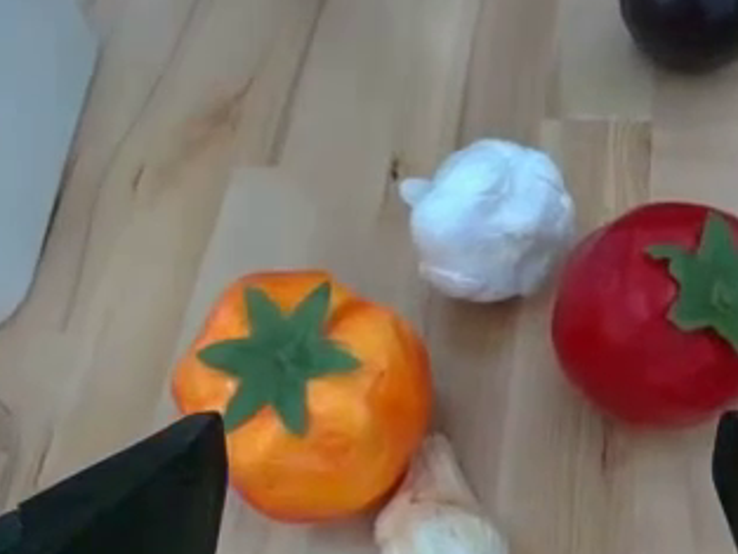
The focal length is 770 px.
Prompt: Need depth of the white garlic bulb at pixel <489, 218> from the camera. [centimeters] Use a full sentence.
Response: In this image, the depth of the white garlic bulb at pixel <489, 218> is roughly 24.8 centimeters.

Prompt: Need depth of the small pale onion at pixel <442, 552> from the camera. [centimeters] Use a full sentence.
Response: In this image, the depth of the small pale onion at pixel <442, 552> is roughly 20.7 centimeters.

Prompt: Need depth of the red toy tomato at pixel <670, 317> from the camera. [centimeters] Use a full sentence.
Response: In this image, the depth of the red toy tomato at pixel <670, 317> is roughly 19.7 centimeters.

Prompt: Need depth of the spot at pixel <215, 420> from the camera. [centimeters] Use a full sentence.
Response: In this image, the depth of the spot at pixel <215, 420> is roughly 10.5 centimeters.

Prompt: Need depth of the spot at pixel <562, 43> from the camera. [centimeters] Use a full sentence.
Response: In this image, the depth of the spot at pixel <562, 43> is roughly 33.7 centimeters.

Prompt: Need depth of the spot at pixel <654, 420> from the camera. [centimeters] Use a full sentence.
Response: In this image, the depth of the spot at pixel <654, 420> is roughly 21.5 centimeters.

